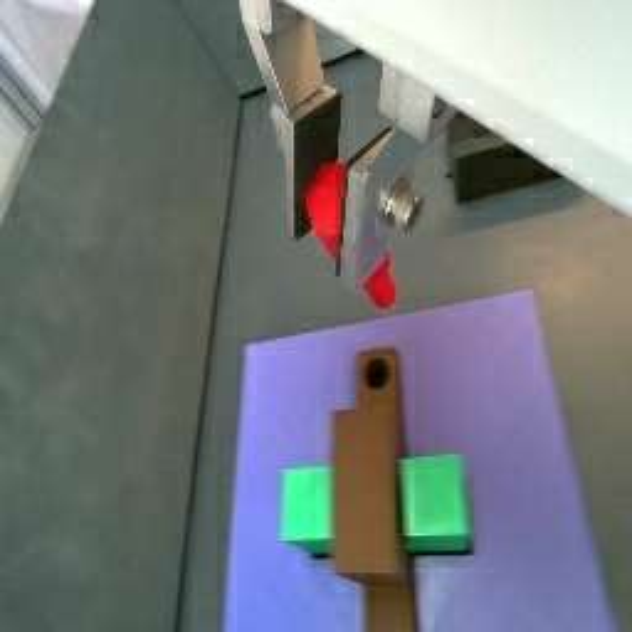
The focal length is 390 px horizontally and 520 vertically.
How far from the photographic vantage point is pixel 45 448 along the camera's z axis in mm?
316

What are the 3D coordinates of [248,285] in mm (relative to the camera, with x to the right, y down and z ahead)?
(-70, -29, 445)

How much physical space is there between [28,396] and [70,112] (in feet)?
0.804

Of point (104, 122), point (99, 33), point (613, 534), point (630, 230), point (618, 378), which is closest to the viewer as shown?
point (613, 534)

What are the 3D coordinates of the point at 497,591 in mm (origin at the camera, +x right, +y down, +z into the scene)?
(109, 119, 222)

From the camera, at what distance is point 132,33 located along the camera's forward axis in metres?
0.505

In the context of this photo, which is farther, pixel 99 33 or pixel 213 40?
pixel 213 40

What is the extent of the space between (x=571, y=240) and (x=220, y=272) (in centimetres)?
36.1

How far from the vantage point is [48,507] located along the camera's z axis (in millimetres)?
305

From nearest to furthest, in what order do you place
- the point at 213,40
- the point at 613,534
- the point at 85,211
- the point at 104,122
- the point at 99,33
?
the point at 613,534
the point at 85,211
the point at 104,122
the point at 99,33
the point at 213,40

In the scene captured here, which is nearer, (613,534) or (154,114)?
(613,534)

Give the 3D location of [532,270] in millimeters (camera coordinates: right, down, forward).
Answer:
(198, -32, 340)

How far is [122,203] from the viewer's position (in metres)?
0.422

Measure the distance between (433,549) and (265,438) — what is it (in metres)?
0.138

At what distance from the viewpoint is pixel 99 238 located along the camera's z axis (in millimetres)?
397

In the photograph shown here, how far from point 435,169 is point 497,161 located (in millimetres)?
74

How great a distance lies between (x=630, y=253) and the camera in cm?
31.8

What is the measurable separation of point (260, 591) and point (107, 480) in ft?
0.526

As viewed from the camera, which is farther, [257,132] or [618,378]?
[257,132]

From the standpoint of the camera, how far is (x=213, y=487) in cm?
36.6

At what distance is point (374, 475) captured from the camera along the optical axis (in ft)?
0.622

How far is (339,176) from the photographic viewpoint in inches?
5.47
